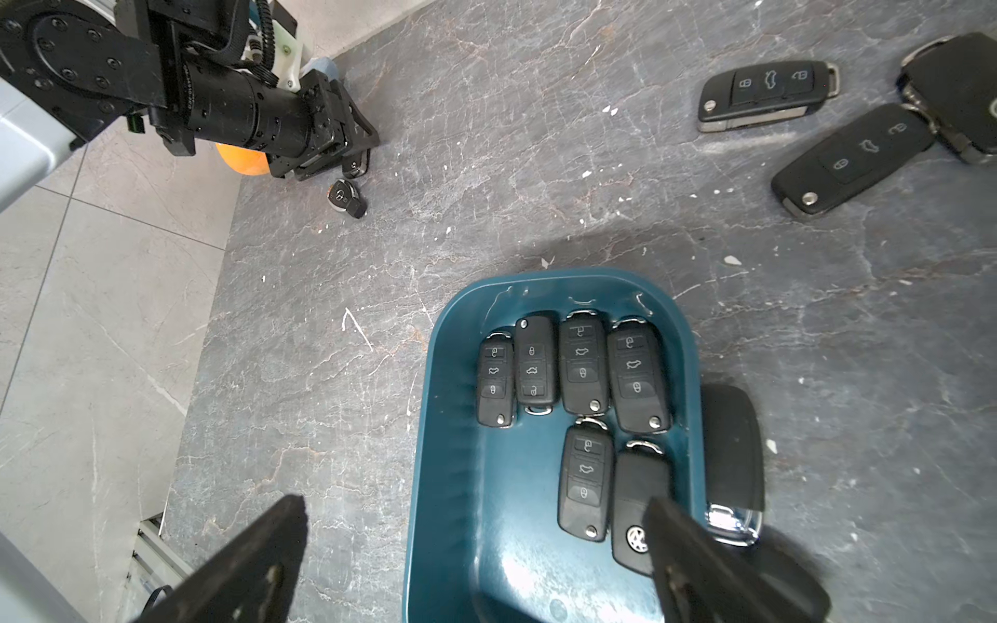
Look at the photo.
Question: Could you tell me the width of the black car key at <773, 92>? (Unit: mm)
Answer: My estimate is 35 millimeters.

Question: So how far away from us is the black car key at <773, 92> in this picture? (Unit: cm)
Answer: Maybe 21.5 centimeters.

